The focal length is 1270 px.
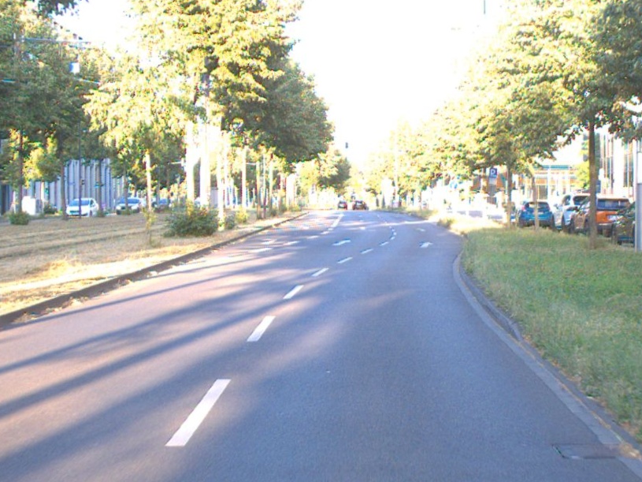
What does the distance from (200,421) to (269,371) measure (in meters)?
2.70

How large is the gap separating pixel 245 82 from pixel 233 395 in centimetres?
3371

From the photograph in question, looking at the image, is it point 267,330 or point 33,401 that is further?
point 267,330

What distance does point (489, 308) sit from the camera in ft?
60.7

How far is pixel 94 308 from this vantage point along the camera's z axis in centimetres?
1796

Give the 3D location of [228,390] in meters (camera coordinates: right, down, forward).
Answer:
(-0.76, 1.19, 10.72)

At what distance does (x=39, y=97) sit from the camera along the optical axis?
206 feet

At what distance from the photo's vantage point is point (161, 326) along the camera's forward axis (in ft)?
51.4

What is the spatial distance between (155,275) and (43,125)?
50.2 m

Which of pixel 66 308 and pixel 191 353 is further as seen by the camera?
pixel 66 308

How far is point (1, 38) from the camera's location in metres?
52.3

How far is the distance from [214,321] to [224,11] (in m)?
26.4

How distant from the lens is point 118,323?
52.1 ft

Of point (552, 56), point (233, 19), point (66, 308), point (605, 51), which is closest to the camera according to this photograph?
point (66, 308)

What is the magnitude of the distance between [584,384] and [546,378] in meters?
0.59

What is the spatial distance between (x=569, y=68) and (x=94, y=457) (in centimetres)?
2454

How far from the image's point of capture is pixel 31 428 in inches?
345

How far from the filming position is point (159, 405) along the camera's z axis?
9.90 m

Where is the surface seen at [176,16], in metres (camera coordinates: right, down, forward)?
(-4.65, -6.95, 41.43)

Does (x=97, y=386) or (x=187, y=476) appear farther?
(x=97, y=386)

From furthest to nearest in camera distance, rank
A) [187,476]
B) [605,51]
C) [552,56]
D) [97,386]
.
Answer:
[552,56] → [605,51] → [97,386] → [187,476]

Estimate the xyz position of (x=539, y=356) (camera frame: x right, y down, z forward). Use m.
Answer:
(2.25, 1.13, 13.03)

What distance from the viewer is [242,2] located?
40153mm
